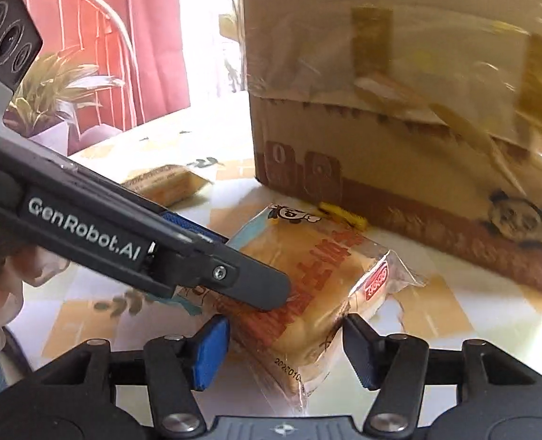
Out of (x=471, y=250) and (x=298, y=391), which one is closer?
(x=298, y=391)

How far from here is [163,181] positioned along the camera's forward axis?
31.7 cm

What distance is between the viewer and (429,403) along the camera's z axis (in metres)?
0.14

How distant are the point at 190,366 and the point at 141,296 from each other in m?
0.16

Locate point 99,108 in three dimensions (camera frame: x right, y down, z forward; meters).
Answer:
(-0.296, -0.193, 0.541)

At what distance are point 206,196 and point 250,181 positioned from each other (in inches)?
1.92

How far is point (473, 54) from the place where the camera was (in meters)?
0.17

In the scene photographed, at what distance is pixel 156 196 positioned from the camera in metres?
0.31

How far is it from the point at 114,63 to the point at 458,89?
21.64 inches

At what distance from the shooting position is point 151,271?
0.363ft

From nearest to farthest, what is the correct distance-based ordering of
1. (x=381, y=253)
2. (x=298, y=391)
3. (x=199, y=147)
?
1. (x=298, y=391)
2. (x=381, y=253)
3. (x=199, y=147)

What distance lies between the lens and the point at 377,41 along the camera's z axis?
0.659 feet

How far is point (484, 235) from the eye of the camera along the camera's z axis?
215mm

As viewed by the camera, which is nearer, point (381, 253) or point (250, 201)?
point (381, 253)

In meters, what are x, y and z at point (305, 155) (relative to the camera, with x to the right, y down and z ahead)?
(0.028, -0.054, 0.292)

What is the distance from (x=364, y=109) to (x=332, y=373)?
0.567 ft

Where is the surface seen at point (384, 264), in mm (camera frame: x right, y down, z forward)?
(50, 20, 151)

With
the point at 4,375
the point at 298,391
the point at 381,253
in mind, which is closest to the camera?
the point at 298,391

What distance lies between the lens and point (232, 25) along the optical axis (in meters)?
0.68

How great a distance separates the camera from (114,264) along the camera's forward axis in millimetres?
100

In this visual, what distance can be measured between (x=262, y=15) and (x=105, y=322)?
256 millimetres

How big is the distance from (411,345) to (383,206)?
19.2 centimetres

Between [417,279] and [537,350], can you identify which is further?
[417,279]
